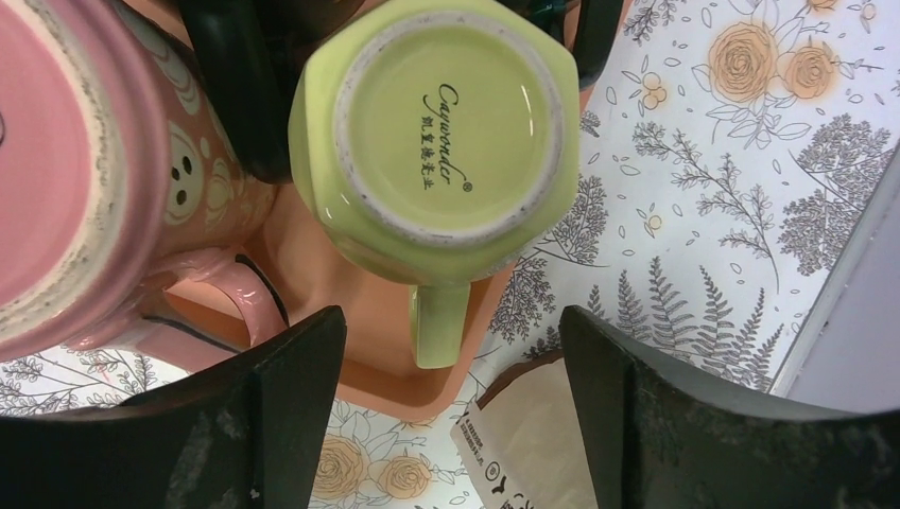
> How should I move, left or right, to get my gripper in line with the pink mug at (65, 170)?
Left.
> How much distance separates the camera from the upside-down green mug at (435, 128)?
9.4 cm.
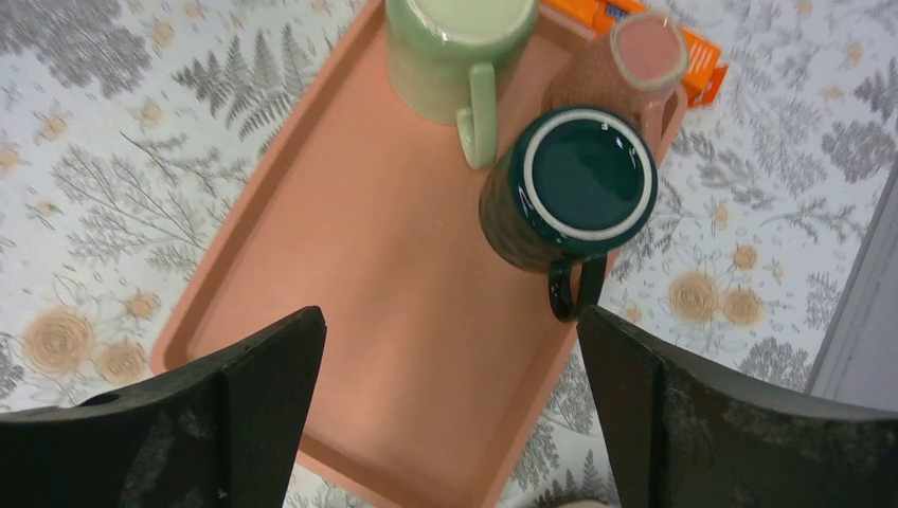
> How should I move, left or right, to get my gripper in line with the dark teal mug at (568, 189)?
Right.
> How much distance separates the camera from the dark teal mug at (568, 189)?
23.7 cm.
